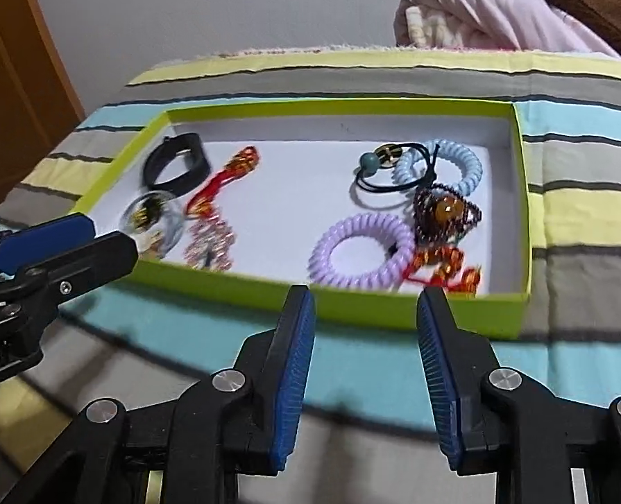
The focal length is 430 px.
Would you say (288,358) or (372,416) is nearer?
(288,358)

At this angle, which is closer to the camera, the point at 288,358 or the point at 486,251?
the point at 288,358

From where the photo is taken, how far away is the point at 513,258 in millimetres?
197

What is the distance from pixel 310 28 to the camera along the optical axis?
1.215m

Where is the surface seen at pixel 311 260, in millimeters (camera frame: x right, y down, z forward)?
(0, 5, 230)

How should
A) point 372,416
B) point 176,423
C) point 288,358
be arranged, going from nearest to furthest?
point 176,423
point 288,358
point 372,416

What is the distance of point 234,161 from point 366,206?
10.7cm

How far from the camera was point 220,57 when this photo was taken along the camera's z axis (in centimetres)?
46.9

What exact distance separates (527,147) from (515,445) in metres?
0.242

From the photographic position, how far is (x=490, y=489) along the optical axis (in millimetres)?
135

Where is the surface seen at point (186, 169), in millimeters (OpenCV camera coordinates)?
(-98, -62, 321)

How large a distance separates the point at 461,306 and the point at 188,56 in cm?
132.5

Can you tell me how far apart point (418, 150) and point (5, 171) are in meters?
1.313

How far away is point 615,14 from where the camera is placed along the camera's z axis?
39.2cm

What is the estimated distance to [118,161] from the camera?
0.975ft

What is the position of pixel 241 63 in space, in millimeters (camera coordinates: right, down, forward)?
(-83, -209, 444)

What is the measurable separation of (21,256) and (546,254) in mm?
259

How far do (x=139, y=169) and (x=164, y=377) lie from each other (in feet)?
0.594

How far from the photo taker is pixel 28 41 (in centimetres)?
79.0

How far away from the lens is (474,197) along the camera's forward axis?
0.763 ft

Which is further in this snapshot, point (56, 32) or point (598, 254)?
point (56, 32)

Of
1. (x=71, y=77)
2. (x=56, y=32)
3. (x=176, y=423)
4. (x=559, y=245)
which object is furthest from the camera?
(x=71, y=77)

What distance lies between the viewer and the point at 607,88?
0.890 feet
